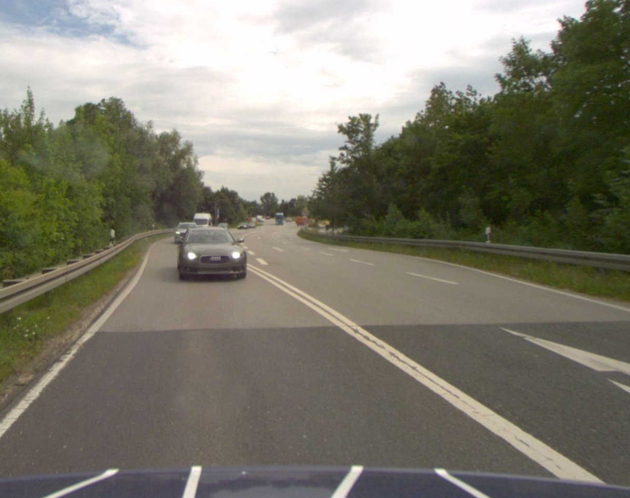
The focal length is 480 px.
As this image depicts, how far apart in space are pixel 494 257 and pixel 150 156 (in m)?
37.4

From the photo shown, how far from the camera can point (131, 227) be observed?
107ft

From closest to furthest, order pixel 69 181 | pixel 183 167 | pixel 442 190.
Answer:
pixel 69 181, pixel 442 190, pixel 183 167

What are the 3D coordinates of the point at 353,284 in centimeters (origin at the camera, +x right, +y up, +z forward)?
(80, -91, 1308)

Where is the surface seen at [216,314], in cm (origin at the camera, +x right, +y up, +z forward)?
(-186, -120, 854)

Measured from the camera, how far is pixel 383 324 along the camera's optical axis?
316 inches

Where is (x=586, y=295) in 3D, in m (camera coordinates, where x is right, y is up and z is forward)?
(5.17, -0.91, 11.28)

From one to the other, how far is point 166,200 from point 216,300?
55628 mm

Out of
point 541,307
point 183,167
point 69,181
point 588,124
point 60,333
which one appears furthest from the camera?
point 183,167

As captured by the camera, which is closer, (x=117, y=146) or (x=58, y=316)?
(x=58, y=316)

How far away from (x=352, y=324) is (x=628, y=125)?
18.5 meters

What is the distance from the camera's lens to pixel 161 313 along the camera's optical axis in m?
8.54

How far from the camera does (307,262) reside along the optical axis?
64.8ft

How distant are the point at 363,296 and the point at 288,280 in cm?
346

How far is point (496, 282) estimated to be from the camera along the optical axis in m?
13.9

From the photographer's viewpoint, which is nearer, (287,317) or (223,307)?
(287,317)

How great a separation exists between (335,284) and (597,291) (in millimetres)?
5219

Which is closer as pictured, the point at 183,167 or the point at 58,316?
the point at 58,316

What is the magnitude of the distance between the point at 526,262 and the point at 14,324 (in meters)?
14.6

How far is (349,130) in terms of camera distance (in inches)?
1638

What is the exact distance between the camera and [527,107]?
28.9 meters

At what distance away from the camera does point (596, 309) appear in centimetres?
989

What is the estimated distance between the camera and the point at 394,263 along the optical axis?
1969 cm
